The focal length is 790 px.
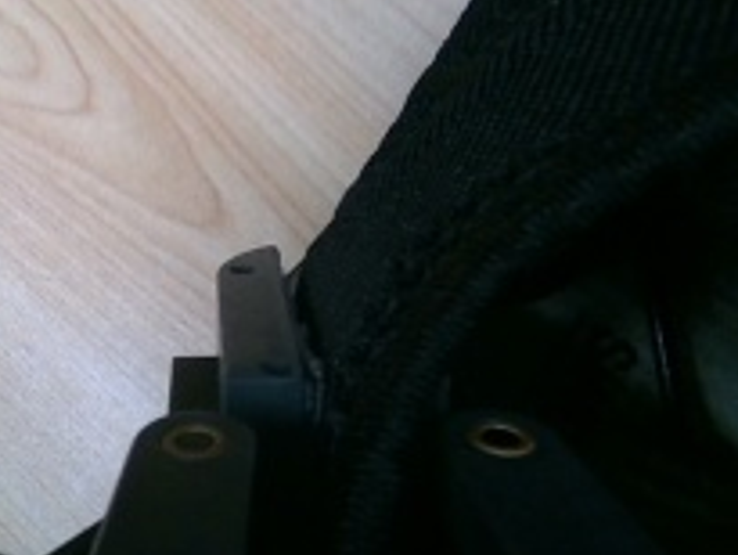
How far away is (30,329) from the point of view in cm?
15.3

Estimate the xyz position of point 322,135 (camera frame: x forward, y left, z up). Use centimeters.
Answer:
(15.8, 1.0, 2.9)

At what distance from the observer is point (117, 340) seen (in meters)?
0.15

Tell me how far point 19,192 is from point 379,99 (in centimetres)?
7.7

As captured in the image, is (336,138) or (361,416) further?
(336,138)

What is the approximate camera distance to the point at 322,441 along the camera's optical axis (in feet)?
0.27

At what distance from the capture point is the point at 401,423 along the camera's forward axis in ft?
0.25

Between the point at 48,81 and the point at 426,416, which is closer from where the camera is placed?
the point at 426,416

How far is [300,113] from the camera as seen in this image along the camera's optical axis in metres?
0.16

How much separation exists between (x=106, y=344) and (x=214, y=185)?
0.129ft

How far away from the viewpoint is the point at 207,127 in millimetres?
157

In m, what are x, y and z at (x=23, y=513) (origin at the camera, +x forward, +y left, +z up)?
(0.153, 0.071, -0.049)

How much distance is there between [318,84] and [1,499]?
107 mm

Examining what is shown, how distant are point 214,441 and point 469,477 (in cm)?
2.3

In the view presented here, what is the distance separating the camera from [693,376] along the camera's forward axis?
0.517 feet

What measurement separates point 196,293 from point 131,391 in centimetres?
2.4

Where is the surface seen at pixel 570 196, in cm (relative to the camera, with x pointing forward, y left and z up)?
(7.5, -1.8, 0.7)

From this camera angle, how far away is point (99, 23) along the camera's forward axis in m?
0.16

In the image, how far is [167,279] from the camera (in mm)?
156
